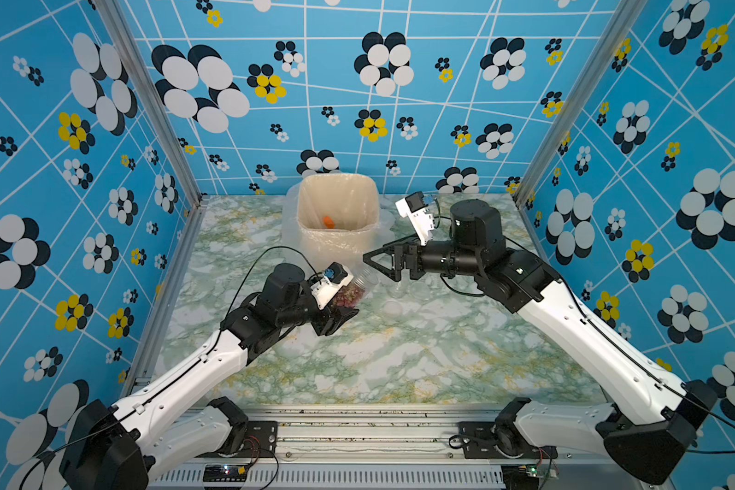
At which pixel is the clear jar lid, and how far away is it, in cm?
(391, 308), 96.0 cm
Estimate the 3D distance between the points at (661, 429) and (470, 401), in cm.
47.2
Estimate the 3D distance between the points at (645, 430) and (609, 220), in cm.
63.6
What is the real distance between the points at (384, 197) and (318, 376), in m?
0.658
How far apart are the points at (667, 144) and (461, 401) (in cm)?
71.7
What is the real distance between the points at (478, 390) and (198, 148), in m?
1.066
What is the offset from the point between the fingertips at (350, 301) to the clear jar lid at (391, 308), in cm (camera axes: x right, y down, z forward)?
12.5, 6.4, 20.6
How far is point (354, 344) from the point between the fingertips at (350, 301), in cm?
20.3
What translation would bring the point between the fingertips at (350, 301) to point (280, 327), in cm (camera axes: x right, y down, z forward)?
-12.9, 1.1, -15.8
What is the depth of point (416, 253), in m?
0.565
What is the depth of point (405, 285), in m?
1.003
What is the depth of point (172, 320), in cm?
94.0
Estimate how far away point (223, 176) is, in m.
1.207
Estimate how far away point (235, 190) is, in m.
1.263
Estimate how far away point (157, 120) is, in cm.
98.8
